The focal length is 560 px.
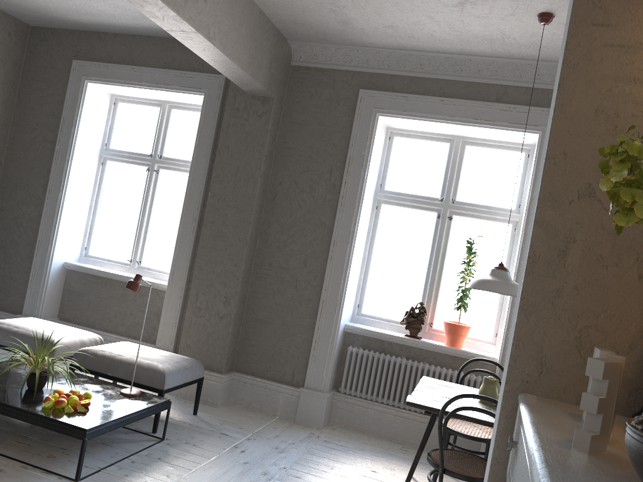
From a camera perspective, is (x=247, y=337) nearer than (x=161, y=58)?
Yes

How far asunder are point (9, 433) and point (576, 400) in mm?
3650

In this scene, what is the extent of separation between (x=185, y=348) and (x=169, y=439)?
1132mm

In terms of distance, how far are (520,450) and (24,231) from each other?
599 centimetres

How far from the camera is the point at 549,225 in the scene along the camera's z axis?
4.08ft

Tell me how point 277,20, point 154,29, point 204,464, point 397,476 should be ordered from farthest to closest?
point 154,29 → point 277,20 → point 397,476 → point 204,464

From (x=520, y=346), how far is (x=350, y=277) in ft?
12.0

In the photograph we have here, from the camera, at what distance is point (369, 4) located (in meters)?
3.96

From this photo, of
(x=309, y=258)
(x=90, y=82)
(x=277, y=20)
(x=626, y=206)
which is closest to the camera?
(x=626, y=206)

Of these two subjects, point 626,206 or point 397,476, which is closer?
point 626,206

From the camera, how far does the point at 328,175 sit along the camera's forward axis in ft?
16.3

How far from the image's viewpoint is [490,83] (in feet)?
15.2

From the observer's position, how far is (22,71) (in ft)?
19.4

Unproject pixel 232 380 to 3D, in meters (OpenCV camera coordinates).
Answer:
(-1.02, 1.25, 4.99)

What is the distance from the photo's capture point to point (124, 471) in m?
3.32

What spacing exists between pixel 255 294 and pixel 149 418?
1.36 metres

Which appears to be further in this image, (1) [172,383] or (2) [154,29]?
(2) [154,29]

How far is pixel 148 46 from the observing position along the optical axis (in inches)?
218

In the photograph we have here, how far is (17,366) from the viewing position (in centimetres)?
400

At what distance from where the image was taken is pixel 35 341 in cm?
355

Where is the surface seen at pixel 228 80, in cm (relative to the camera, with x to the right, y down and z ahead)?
(-111, -153, 528)

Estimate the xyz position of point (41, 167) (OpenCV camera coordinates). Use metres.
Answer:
(-3.16, -0.76, 5.77)

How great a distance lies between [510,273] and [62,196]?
4450 millimetres
